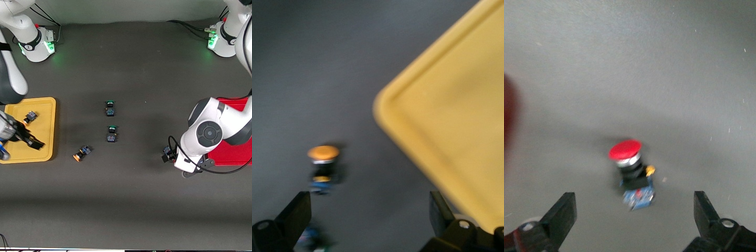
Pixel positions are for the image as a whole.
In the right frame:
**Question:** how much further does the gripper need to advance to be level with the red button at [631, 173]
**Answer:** 6.9cm

